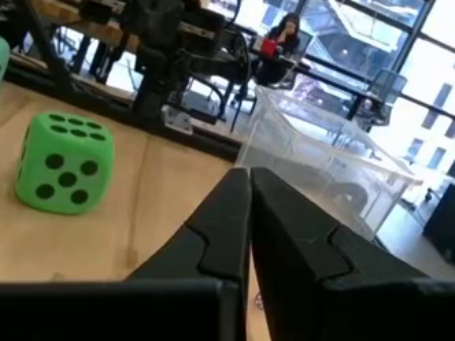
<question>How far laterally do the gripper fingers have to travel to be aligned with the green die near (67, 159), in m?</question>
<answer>I'd say 0.150 m to the left.</answer>
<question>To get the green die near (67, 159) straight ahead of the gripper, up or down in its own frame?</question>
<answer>The gripper should go down.</answer>
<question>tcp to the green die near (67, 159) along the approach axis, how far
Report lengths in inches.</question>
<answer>11.0 in forward.</answer>
